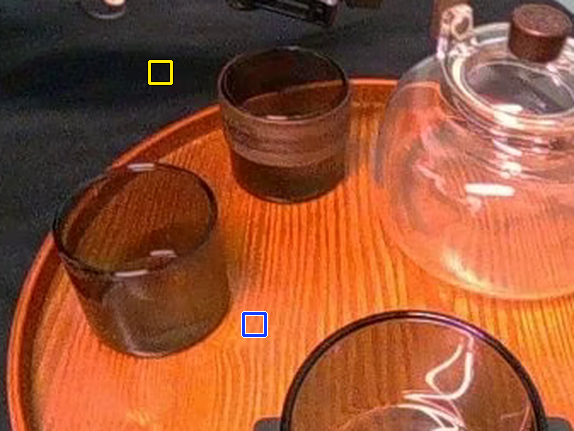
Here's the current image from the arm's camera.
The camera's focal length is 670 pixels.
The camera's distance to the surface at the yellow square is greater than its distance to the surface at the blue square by 6 in.
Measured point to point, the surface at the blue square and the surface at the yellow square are 9 in apart.
